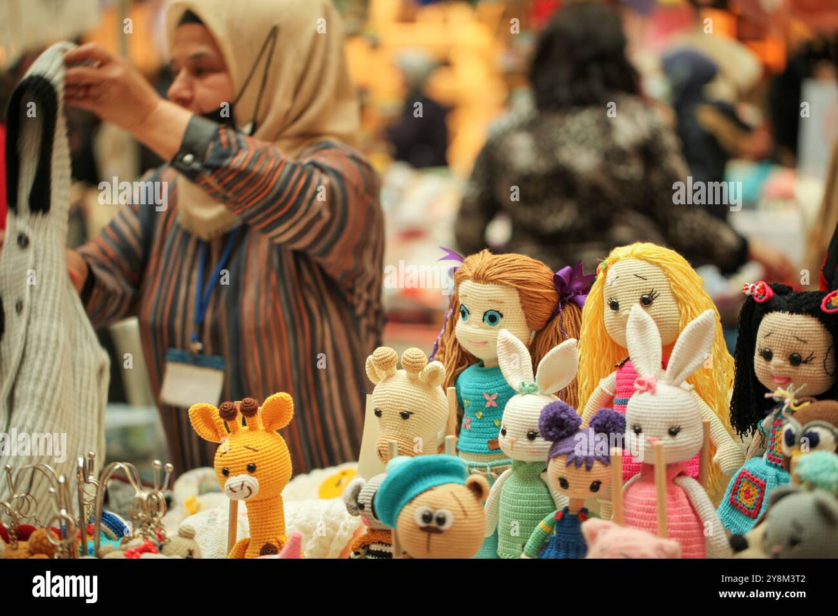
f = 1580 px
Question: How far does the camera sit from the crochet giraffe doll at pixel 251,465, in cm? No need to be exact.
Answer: Around 181 centimetres.

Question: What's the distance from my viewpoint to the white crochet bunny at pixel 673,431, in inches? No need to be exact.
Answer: Around 68 inches.

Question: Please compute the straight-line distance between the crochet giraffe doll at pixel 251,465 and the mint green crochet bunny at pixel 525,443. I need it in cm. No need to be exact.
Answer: Around 31 centimetres.

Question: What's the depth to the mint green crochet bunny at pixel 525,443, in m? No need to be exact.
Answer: Around 1.78 metres.

